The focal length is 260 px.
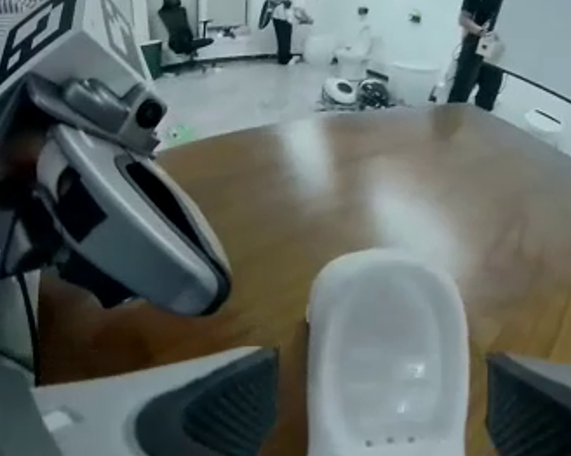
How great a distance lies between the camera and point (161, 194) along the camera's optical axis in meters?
0.171

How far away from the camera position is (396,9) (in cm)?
286.4

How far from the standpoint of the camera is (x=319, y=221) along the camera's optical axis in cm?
26.6

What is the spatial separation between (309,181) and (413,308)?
0.225m

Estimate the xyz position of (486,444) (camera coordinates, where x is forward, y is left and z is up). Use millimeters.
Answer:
(107, -115, -146)

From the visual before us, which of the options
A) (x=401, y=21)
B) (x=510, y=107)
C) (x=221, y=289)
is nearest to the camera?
(x=221, y=289)

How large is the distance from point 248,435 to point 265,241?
0.602ft

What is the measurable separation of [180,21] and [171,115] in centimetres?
156.0

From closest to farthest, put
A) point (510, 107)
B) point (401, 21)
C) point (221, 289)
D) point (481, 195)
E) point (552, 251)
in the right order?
point (221, 289) → point (552, 251) → point (481, 195) → point (510, 107) → point (401, 21)

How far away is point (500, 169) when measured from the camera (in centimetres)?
34.3

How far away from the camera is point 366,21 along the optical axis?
3.387 m

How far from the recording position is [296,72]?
3.759 meters

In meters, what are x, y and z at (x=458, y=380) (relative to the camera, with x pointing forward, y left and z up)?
(0.106, -0.085, -0.084)

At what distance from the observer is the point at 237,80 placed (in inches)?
133.08

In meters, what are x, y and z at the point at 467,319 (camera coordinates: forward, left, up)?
(0.172, -0.143, -0.079)

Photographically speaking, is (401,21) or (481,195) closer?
(481,195)

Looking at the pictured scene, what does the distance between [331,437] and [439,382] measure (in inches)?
2.41

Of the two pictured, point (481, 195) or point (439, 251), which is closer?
point (439, 251)

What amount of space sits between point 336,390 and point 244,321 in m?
0.096

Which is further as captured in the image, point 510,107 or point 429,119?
point 510,107

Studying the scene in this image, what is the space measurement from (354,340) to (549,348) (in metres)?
0.190

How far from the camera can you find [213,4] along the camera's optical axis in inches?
124.49

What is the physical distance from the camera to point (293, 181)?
0.318 meters
